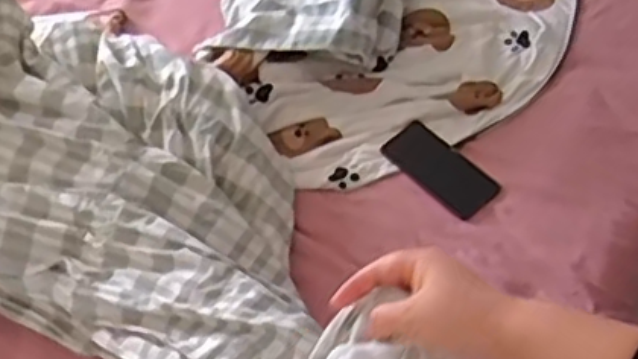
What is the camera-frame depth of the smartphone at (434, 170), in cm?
112.8
